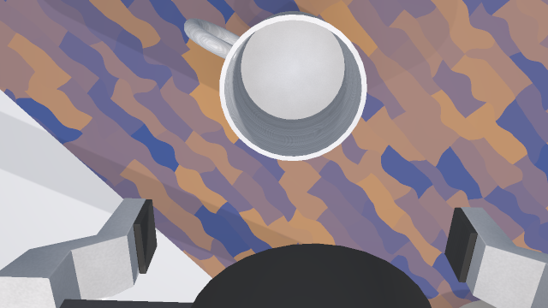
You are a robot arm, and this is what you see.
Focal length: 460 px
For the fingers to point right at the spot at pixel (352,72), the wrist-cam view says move up.
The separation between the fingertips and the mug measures 21.2 centimetres.
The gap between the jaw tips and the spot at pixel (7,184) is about 34.2 centimetres.
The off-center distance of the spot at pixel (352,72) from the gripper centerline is 4.0 centimetres right.
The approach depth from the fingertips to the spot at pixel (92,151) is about 21.2 centimetres.
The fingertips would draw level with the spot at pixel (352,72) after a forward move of 16.3 centimetres.
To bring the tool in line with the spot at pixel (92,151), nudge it left.
